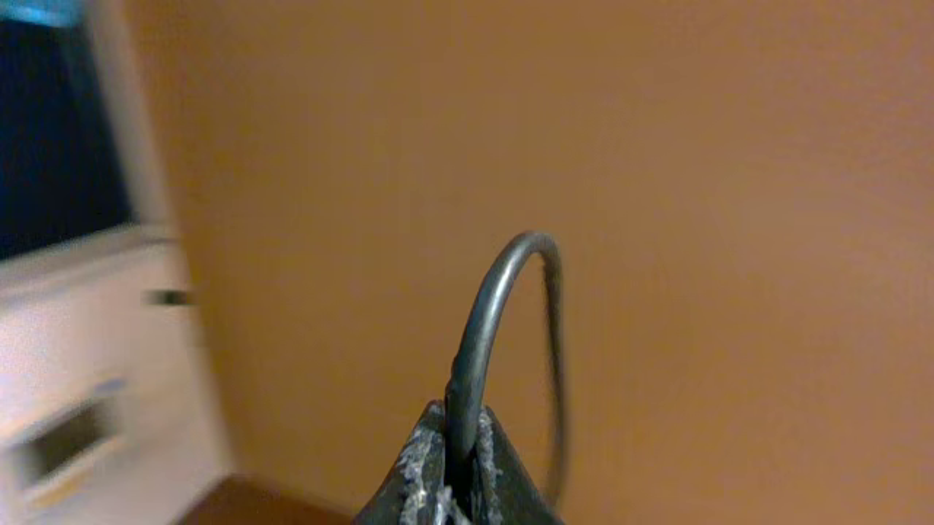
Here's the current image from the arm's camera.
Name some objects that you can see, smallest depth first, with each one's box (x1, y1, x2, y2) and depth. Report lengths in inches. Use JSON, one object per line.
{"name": "white cabinet", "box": [0, 245, 231, 525], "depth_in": 19.5}
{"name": "dark window", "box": [0, 19, 133, 260], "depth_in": 20.5}

